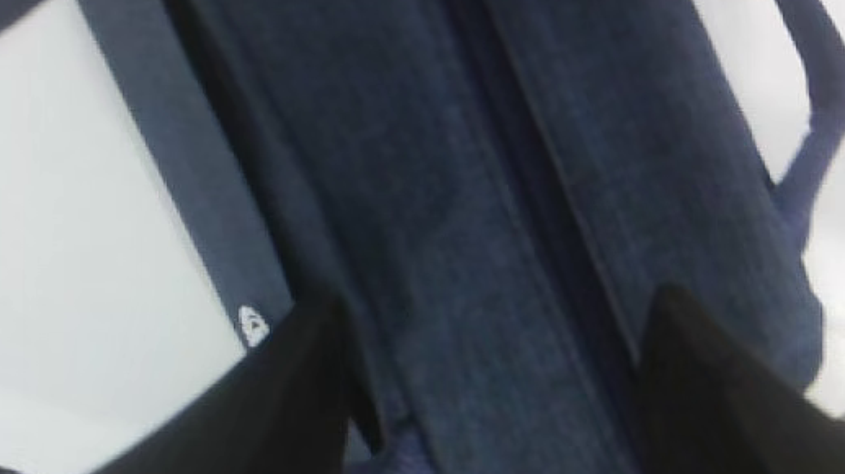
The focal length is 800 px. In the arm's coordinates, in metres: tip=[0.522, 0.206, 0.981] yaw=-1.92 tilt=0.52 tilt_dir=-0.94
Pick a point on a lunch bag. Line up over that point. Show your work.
Lunch bag: pixel (288, 12)
Going straight down, the gripper lands at: (457, 338)
Offset right in the picture ≈ -0.031 m
Offset up in the picture ≈ 0.056 m
Picture right, in the arm's axes = (cos(yaw), sin(yaw)) = (cos(-1.92), sin(-1.92)) = (-0.342, -0.940)
Picture up, in the arm's axes = (-sin(yaw), cos(yaw)) = (0.940, -0.342)
Move = offset right × picture right + offset up × picture up = -0.031 × (-0.342, -0.940) + 0.056 × (0.940, -0.342) = (0.063, 0.010) m
New position = tip + move = (0.522, 0.206) + (0.063, 0.010) = (0.585, 0.216) m
Distance to move = √(0.063² + 0.010²) = 0.064 m
Lined up to begin with (within 0.02 m)? 0.064 ≥ 0.02, so no
